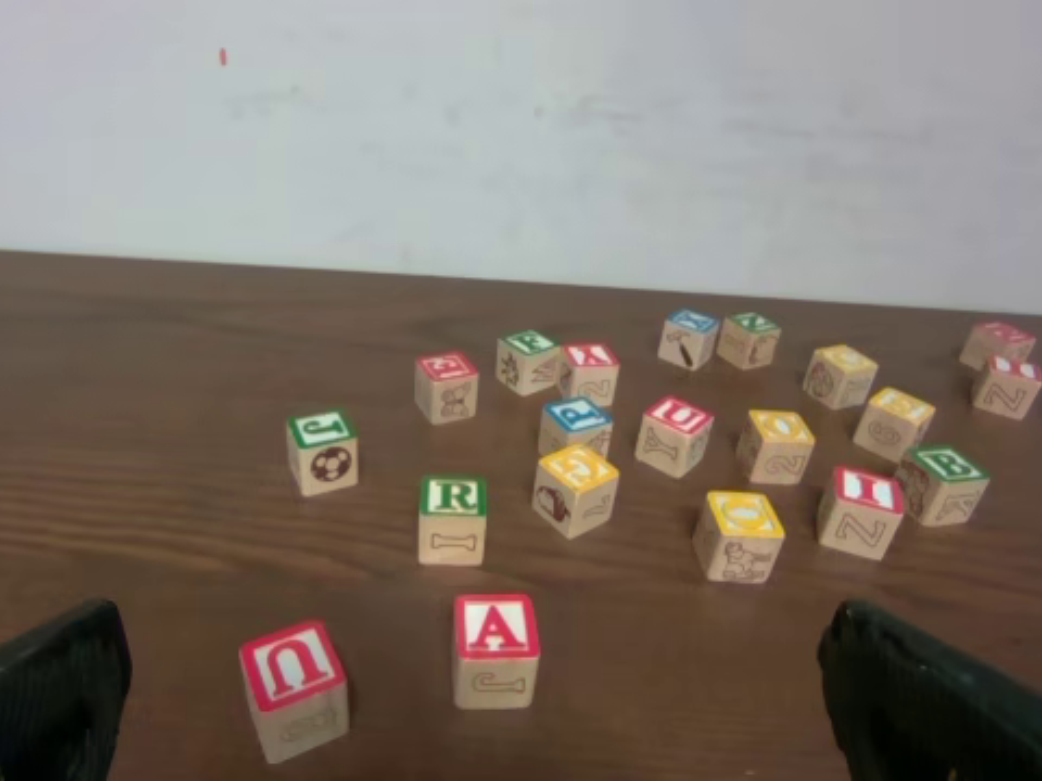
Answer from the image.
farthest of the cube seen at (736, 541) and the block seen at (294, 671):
the cube
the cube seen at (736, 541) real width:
4.0 centimeters
